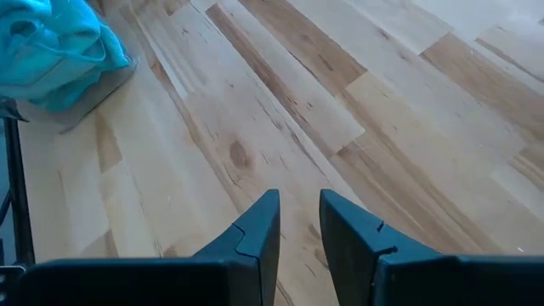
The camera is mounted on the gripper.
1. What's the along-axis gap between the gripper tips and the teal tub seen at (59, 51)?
0.214 m
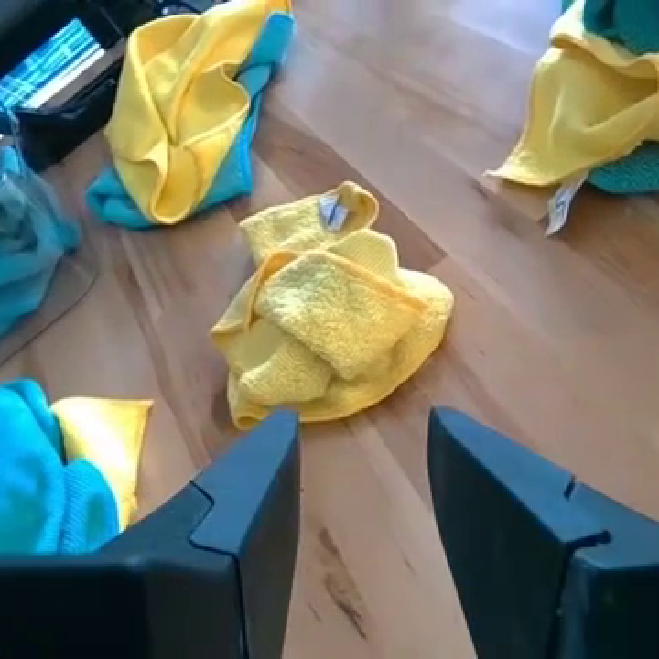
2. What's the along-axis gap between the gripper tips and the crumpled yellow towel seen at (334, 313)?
0.177 m
